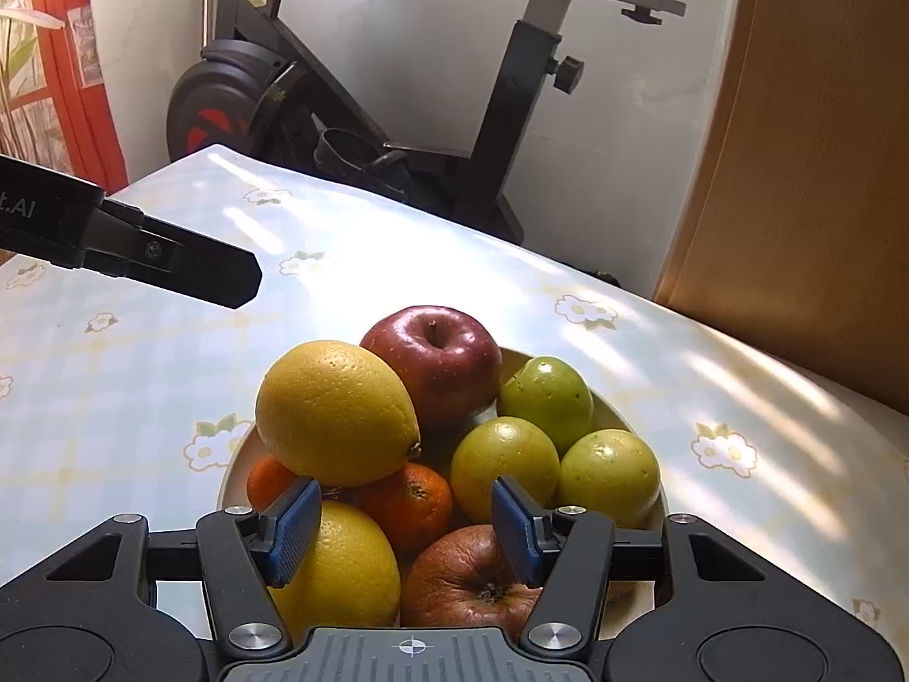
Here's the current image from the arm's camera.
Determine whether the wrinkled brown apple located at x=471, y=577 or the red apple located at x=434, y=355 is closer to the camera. wrinkled brown apple
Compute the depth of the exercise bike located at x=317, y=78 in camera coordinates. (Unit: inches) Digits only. 30.5
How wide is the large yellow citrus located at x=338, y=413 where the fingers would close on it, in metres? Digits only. 0.056
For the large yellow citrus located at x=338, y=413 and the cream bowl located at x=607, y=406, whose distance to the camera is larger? cream bowl
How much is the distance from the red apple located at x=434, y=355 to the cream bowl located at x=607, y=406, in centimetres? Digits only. 9.5
